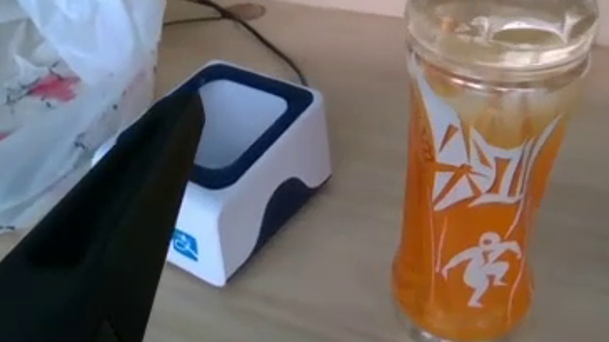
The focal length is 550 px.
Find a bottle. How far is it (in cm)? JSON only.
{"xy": [501, 5], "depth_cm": 16.8}
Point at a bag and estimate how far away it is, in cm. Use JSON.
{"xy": [4, 30], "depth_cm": 50.4}
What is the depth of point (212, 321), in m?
0.28
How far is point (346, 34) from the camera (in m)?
0.55
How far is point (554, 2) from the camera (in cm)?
16.6
